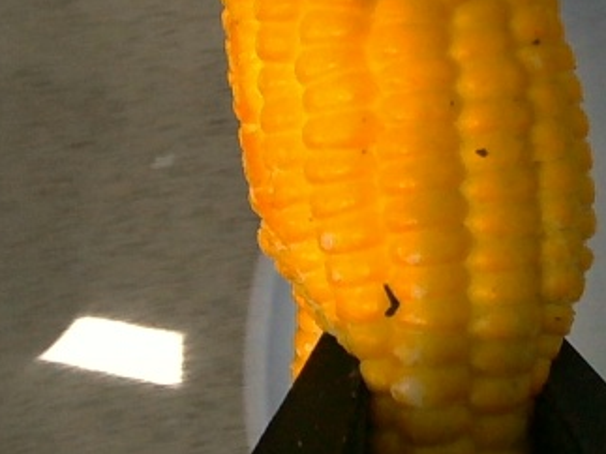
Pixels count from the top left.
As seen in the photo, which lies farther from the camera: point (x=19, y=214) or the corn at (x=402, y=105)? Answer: point (x=19, y=214)
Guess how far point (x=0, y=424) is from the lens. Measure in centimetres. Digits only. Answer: 29.6
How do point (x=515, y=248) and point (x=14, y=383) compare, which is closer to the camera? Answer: point (x=515, y=248)
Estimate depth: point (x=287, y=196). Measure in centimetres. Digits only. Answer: 8.4
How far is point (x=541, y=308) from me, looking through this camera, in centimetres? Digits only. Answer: 7.8
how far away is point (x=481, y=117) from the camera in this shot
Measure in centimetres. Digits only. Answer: 7.6
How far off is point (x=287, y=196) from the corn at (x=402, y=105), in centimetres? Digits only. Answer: 1.7
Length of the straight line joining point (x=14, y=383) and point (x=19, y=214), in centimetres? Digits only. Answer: 6.3
